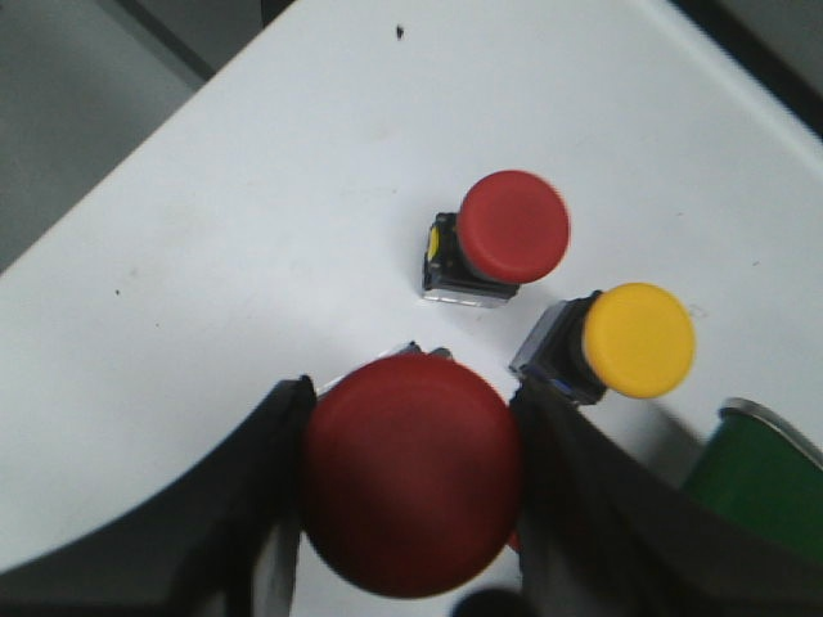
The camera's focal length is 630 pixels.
If this photo were rotated 180 degrees, which side would the yellow-capped button at column 638, row 333 be on, right or left?
Answer:
Left
Would the yellow-capped button at column 638, row 333 lead if the yellow-capped button at column 638, row 333 and the round red button cap at column 413, row 468 got reeled in toward the camera together?
Answer:
No
Suppose the round red button cap at column 413, row 468 were placed in the yellow-capped button at column 638, row 333's spot. Would it appear smaller in the camera image than it does now?
Answer:
Yes
Would nudging the camera rightward bring the yellow-capped button at column 638, row 333 closer to the middle of the view?
Answer:
Yes
